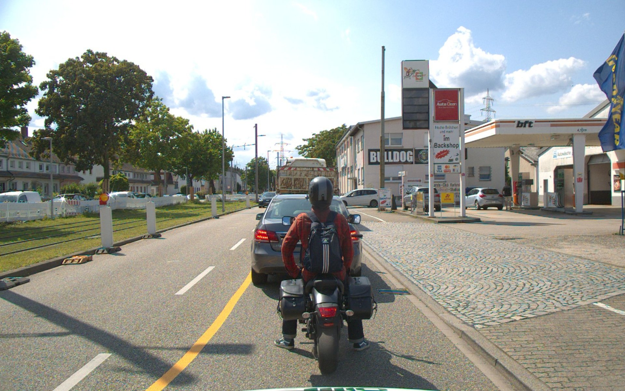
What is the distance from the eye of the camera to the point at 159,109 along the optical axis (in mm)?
58154

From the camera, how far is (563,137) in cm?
3179

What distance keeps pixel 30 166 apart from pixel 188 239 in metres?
57.4

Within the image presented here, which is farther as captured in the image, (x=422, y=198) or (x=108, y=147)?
(x=108, y=147)

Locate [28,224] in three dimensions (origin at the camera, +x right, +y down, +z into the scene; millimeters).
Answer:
(-14705, 1573, 26766)

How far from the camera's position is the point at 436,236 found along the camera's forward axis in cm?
1657

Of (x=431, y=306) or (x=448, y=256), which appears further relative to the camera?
(x=448, y=256)

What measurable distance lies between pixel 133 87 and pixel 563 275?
39.0 meters

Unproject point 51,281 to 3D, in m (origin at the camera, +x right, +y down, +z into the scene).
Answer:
(-4.94, 1.57, 9.75)

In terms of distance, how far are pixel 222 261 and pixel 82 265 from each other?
3218 mm

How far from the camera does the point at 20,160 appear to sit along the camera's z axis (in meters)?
62.5

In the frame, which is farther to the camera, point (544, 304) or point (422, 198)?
point (422, 198)

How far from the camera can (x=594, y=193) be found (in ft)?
140

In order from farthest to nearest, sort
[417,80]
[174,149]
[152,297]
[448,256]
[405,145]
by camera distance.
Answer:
[174,149], [405,145], [417,80], [448,256], [152,297]

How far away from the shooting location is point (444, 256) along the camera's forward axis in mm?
11813

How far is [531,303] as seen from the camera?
6.96 m

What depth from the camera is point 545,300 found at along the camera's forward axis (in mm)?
7099

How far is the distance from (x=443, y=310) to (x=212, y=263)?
586 centimetres

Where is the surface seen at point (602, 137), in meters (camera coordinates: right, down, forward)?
(9.51, -1.74, 17.52)

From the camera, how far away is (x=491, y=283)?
8.52m

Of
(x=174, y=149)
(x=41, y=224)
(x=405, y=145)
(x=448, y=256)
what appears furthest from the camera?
(x=174, y=149)

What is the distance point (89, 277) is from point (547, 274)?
8306 mm

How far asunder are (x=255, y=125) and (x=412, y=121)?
4623 centimetres
